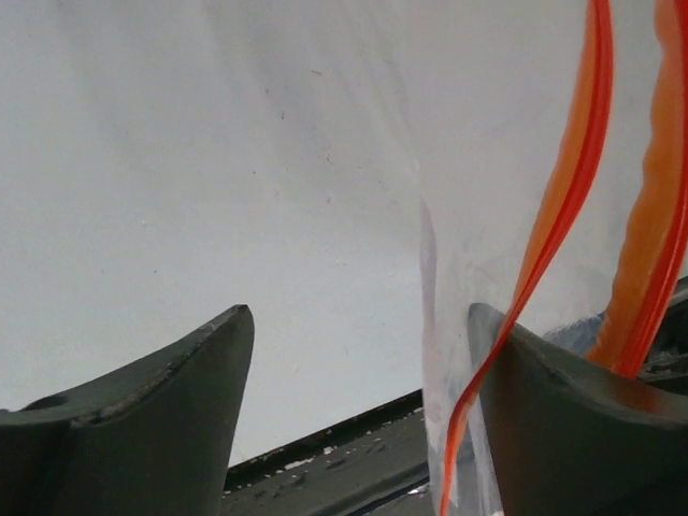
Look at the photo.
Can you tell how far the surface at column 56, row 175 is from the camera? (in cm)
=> 26.4 cm.
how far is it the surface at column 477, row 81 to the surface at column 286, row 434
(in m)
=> The distance is about 0.296 m.
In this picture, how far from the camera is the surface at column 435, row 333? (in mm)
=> The camera is 357 mm from the surface at column 435, row 333.
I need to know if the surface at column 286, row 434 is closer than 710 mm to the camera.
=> Yep
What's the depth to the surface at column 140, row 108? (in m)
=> Its depth is about 0.275 m.
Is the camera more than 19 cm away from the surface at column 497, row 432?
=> Nope
